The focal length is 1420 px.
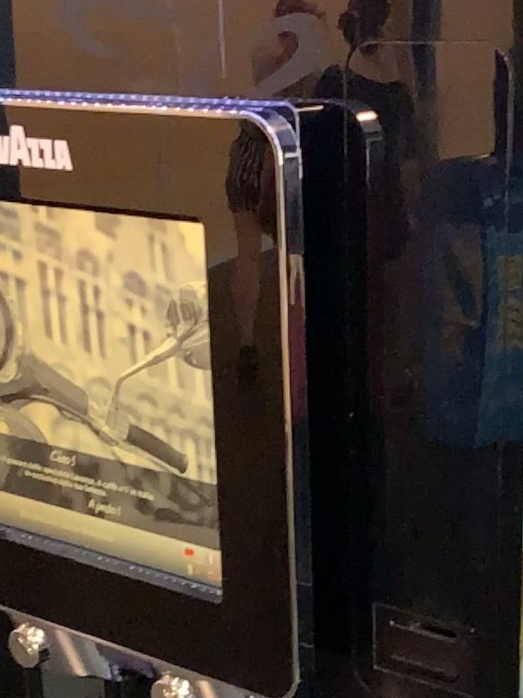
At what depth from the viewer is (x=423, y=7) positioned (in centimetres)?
88

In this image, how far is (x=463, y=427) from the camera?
3.04ft

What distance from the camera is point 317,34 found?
934mm

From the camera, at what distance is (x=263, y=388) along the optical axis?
96cm

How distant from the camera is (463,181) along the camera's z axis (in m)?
0.88

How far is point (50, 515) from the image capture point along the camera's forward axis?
117cm
